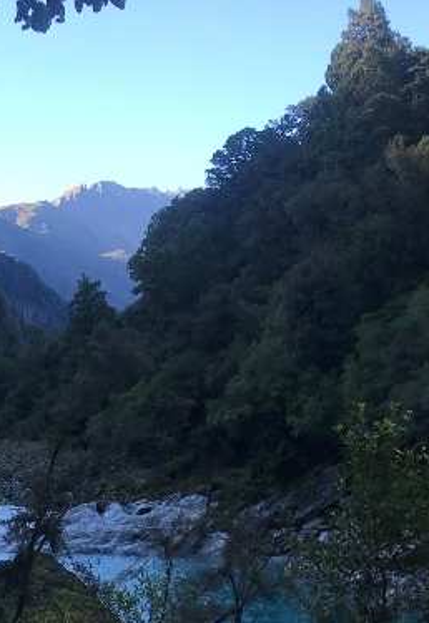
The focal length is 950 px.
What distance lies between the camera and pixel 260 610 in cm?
1922

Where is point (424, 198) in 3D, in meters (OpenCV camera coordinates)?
(9.14, -4.82, 42.57)

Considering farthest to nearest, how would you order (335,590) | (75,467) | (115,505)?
(115,505) → (75,467) → (335,590)

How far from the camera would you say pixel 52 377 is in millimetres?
72094

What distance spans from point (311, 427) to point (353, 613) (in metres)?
34.6

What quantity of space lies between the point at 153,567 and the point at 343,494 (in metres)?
20.9

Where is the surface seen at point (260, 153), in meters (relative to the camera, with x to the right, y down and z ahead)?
(3.36, -11.58, 72.72)

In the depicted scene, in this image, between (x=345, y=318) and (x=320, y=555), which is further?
(x=345, y=318)

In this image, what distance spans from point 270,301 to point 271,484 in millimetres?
13525

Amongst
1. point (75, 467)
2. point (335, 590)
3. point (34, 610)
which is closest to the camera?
point (335, 590)

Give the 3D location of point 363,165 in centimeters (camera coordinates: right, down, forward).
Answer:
(809, -785, 5342)

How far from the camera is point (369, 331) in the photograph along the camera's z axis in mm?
39818

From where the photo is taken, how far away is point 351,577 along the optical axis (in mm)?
5202

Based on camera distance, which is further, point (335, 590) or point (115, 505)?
point (115, 505)

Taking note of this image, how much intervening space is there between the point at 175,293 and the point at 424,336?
30.8 meters

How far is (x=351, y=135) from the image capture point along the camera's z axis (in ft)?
181

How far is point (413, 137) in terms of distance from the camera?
52.4m

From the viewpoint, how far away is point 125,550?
102 ft

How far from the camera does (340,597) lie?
5.19 m

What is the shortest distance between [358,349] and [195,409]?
12.6 m

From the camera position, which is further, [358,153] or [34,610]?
[358,153]

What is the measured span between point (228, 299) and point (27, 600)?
48730 mm

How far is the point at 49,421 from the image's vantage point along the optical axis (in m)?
55.9
